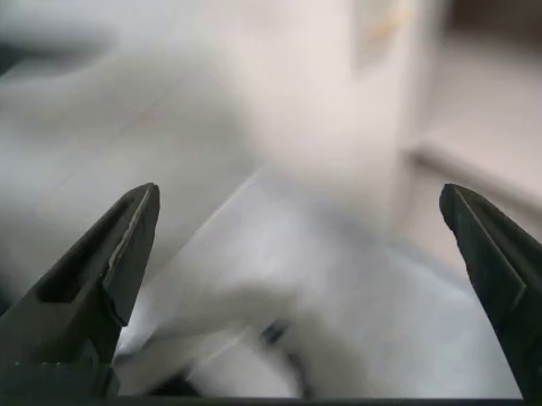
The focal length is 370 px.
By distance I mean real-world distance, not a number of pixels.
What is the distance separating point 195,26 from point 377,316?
0.66 meters

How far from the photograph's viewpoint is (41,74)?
1.715 ft

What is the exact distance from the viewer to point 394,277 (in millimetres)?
807

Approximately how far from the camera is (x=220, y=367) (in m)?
0.59

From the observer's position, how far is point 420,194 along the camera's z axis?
567 mm

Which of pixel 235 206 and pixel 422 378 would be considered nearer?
pixel 422 378

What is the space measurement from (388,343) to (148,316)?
56.4cm

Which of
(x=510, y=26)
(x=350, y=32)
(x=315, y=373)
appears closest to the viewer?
(x=350, y=32)

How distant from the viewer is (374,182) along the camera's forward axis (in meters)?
0.62

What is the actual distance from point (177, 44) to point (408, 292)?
2.204 ft

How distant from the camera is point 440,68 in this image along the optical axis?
54.0 cm

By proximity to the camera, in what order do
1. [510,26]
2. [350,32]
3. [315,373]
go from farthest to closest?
[315,373]
[510,26]
[350,32]

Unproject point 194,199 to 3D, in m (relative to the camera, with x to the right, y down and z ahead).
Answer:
(-0.186, -0.010, 0.907)

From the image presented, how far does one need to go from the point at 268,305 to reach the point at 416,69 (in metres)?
0.61

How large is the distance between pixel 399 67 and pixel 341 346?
0.57m

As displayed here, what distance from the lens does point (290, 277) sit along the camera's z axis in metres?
0.86

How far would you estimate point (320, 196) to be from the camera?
827 mm

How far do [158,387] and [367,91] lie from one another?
1.780ft

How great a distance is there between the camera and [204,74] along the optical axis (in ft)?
2.40

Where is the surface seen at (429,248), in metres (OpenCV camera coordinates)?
(0.299, 0.086, 0.694)

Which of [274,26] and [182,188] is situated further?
[182,188]

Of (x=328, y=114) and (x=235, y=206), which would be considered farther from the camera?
(x=235, y=206)

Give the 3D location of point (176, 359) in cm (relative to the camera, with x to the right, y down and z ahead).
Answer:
(-15.6, 25.8, 61.2)
